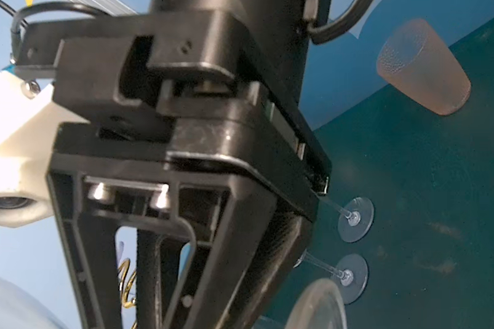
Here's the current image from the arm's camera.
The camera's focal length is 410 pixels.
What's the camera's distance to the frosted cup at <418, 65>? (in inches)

It's 20.1 inches away.

